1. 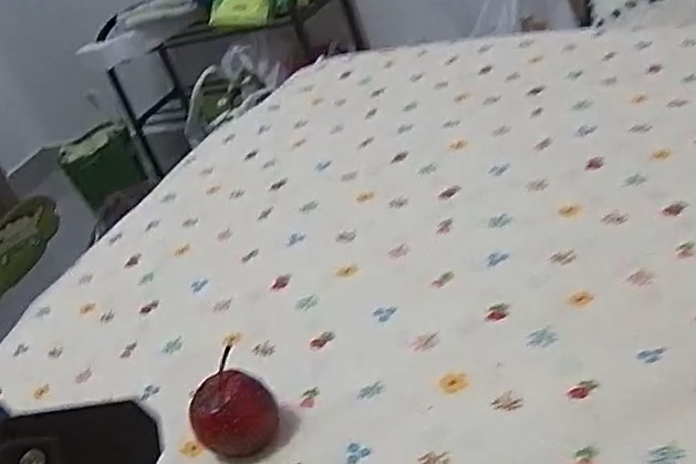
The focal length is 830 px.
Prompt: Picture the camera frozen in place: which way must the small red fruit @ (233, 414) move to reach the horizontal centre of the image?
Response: right

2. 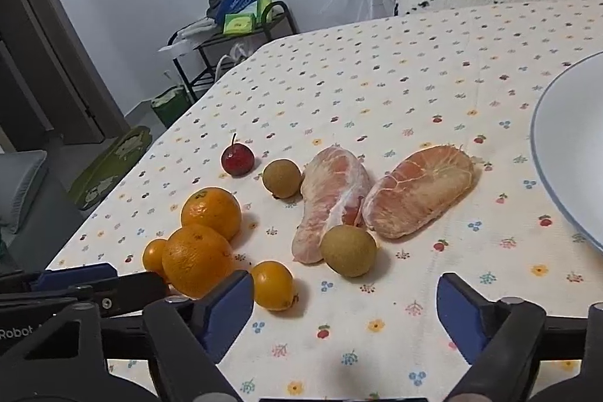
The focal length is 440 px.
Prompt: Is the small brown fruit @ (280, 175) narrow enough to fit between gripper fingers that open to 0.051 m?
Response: yes

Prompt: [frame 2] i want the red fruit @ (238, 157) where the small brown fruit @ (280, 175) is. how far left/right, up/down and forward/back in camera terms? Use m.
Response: right 0.039 m; down 0.014 m; back 0.045 m

